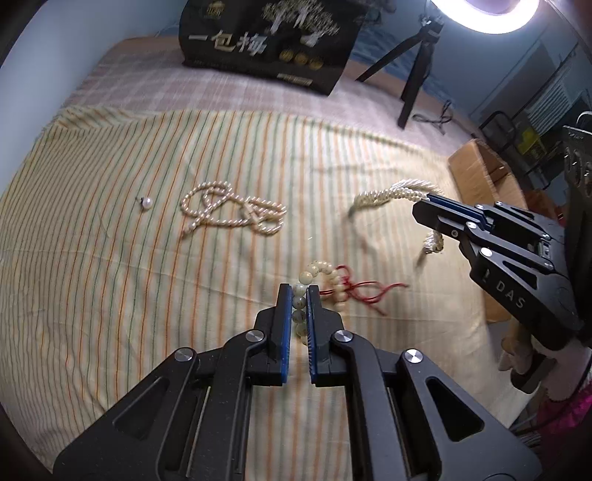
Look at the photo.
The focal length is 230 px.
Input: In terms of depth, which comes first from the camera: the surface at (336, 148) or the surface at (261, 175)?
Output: the surface at (261, 175)
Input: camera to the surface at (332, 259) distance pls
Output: 0.175 metres
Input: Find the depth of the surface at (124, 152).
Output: 0.155 metres
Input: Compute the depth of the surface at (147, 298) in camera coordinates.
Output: 0.125 metres
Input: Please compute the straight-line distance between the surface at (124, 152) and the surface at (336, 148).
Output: 0.212 metres
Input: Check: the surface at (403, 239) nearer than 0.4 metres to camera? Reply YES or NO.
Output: YES
